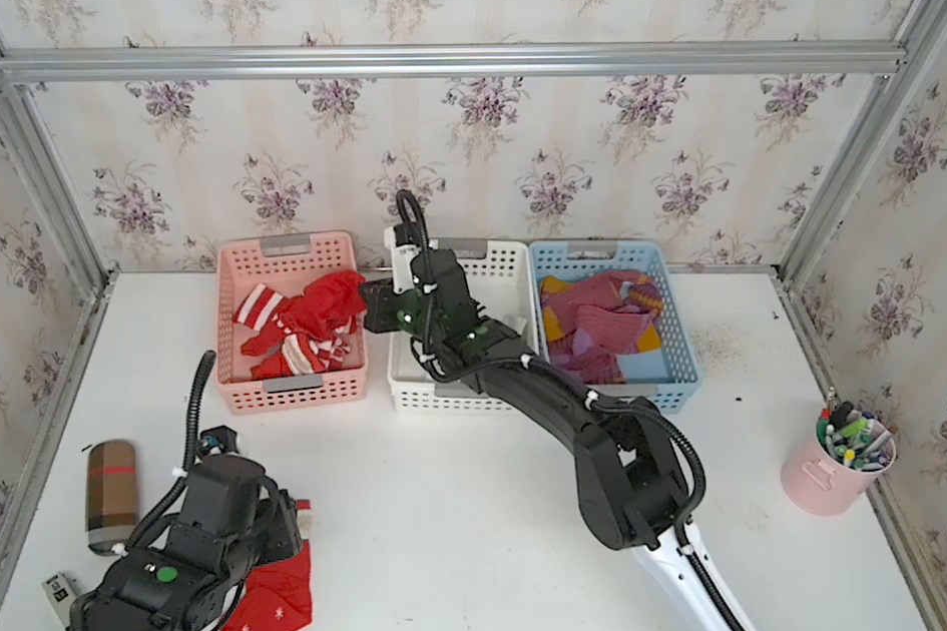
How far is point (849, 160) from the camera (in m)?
1.07
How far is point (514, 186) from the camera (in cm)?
115.5
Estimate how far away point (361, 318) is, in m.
0.96
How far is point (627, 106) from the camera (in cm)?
105.9
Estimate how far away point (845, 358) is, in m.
1.14
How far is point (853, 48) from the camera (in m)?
0.96
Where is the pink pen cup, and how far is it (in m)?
(827, 471), 0.880 m
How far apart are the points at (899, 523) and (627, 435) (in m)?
0.53
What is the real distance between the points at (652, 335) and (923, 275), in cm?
35.5
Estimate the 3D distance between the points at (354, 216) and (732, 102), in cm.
58.4
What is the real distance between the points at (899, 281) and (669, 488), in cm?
57.4
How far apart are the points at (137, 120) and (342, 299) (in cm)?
38.4
